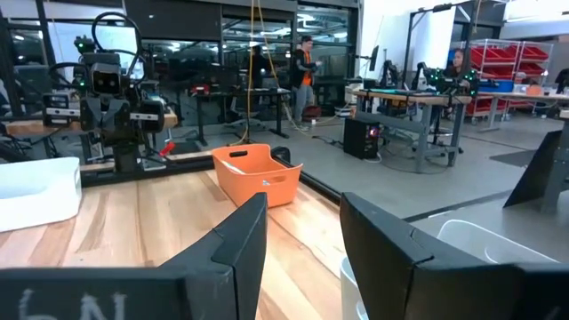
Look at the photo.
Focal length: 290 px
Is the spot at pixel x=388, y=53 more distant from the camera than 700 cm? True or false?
False
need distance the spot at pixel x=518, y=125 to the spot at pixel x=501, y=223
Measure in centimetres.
~401.8 cm
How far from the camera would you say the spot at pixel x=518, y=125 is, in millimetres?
Around 5100 mm.
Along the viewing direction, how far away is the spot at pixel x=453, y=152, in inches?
Its depth is about 135.6 in.
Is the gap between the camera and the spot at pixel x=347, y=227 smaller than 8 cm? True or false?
False
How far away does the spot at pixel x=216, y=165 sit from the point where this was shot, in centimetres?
62.1 cm.
